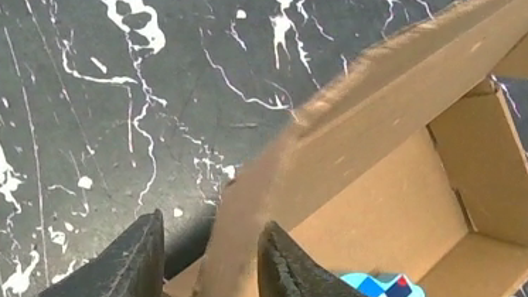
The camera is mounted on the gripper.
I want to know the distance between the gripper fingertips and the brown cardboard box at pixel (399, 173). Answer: ~18.7 cm
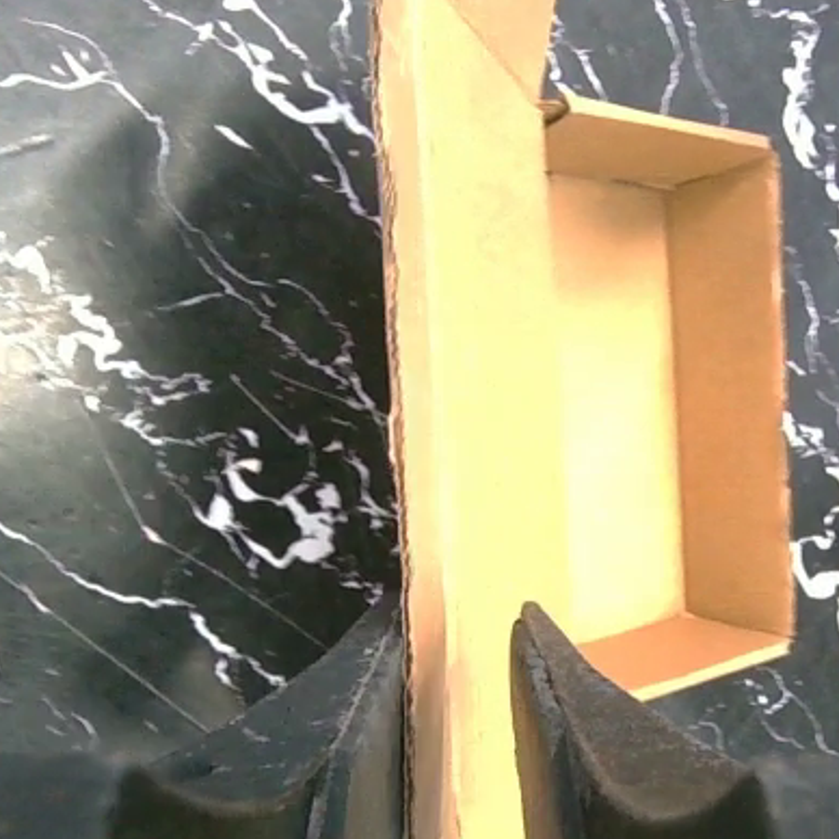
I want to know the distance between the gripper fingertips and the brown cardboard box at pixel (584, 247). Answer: ~19.8 cm
